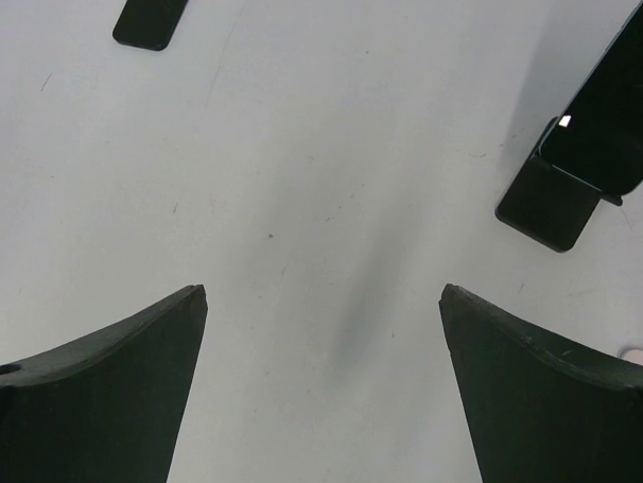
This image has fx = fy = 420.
| the small black wedge holder near (554, 207) camera depth | 0.362 m |
| more distant: point (1, 27) or point (518, 4) | point (1, 27) |
| closer to camera (the phone near (152, 17) vs point (461, 63)) | point (461, 63) |
| Distance (the small black wedge holder near (554, 207), the phone near (152, 17)) | 0.481 m |
| line length point (241, 208) to point (358, 262) | 0.128 m |
| camera depth of point (241, 208) | 0.412 m |
| point (358, 262) depth from viewpoint | 0.382 m |
| point (307, 384) range from camera | 0.361 m |
